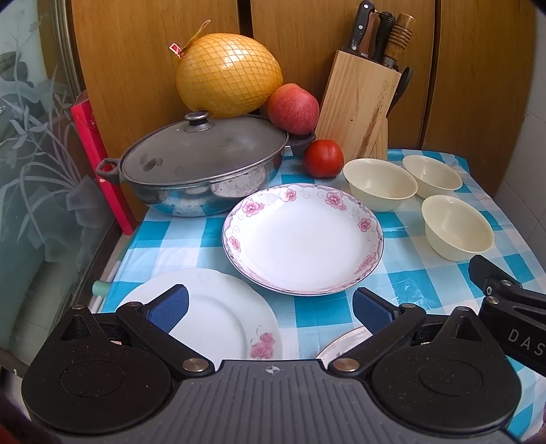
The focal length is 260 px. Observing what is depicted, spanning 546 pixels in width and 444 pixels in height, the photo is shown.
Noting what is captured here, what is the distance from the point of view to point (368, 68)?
0.33m

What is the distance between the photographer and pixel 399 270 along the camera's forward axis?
27.4 centimetres

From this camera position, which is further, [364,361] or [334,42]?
[334,42]

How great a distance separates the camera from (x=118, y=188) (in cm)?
69.2

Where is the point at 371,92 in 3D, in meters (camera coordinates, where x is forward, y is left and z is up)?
(0.353, -0.164, 0.227)

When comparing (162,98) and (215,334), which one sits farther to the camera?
(162,98)

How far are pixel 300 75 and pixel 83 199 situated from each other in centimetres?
67.8

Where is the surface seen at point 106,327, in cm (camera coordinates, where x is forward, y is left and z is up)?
(8.0, 6.5, -3.8)

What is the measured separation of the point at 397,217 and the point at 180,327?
32.2cm

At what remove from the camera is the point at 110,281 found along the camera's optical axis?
0.63 m

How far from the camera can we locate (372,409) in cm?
4.3

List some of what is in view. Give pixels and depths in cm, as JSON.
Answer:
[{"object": "lidded steel pot", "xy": [201, 167], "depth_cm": 29.0}, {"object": "apple", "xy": [293, 109], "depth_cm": 33.9}, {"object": "netted pomelo", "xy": [229, 74], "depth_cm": 29.8}, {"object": "wooden knife block", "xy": [358, 109], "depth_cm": 37.9}, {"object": "tomato", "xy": [323, 157], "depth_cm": 38.9}]

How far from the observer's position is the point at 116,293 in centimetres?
25.9

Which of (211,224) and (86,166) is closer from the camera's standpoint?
(211,224)

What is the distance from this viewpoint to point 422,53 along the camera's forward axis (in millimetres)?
357

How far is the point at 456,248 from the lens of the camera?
23.7 centimetres

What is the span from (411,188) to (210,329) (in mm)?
330

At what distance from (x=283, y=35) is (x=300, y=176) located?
0.873 feet
